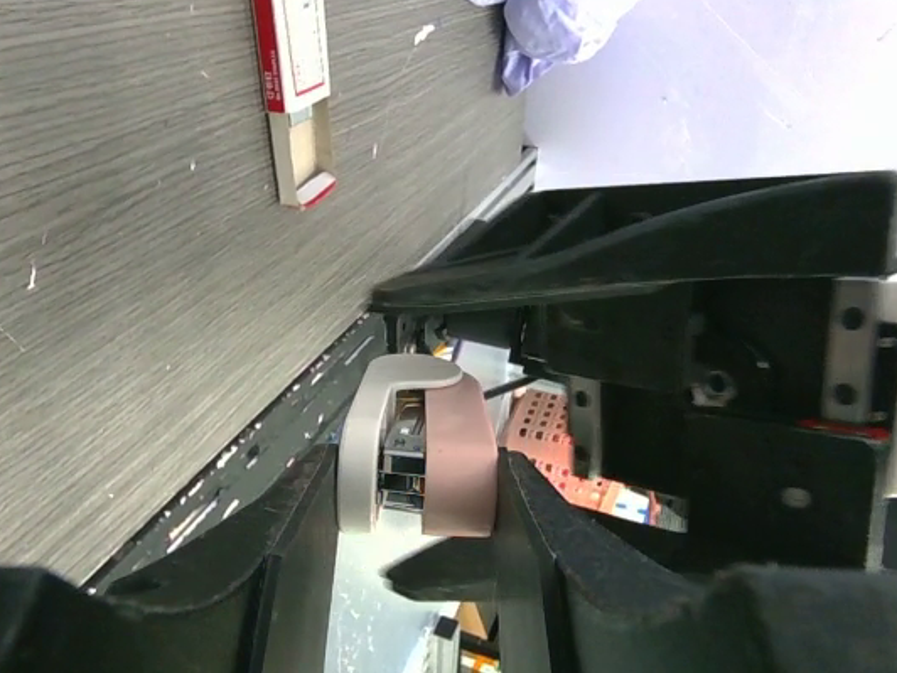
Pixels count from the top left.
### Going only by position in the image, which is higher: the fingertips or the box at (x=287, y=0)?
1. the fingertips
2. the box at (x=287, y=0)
2.

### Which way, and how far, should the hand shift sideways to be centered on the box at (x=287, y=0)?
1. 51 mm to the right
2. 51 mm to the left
2.

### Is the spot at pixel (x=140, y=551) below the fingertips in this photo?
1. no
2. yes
2.

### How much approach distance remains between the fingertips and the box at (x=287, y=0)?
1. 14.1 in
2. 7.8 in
2.

